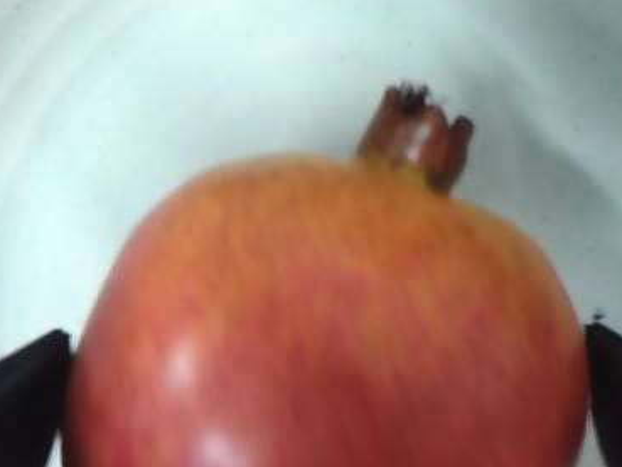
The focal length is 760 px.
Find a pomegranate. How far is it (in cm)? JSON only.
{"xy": [331, 375], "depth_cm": 8.7}
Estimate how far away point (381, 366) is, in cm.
8.8
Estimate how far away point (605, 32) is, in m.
0.152
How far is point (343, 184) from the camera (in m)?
0.103
